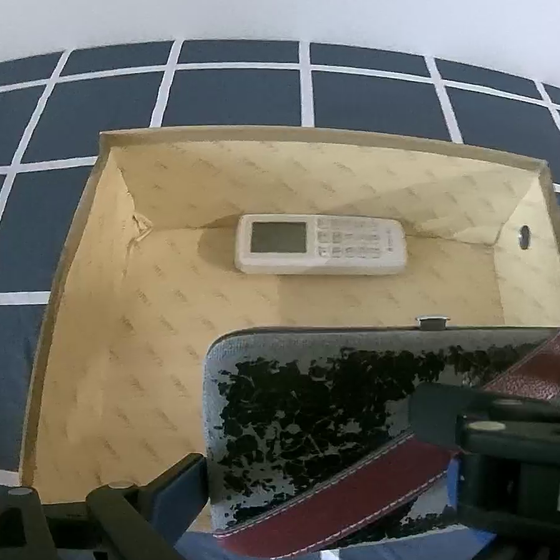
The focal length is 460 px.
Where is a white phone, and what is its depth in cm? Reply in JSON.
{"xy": [320, 244], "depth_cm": 33.2}
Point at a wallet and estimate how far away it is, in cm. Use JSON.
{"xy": [348, 428], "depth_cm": 13.3}
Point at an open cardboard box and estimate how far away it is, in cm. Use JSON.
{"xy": [86, 285], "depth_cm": 24.8}
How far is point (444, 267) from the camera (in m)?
0.36
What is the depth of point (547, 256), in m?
0.28
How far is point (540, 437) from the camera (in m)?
0.07
